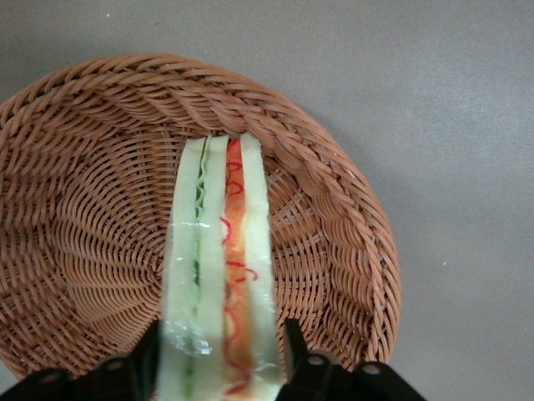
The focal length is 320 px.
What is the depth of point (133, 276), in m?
0.248
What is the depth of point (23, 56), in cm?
22.1
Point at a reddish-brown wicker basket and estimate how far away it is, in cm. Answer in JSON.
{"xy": [93, 210], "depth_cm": 23.3}
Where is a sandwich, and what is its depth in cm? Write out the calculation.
Pixel: (221, 251)
Edges: (164, 267), (271, 267)
Size in the image = 271 - 164 = 107 px
Real size ≈ 5.1 cm
Depth = focal length × real size / size in the image = 320 × 5.1 / 107 = 15.3 cm
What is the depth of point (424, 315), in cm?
24.7
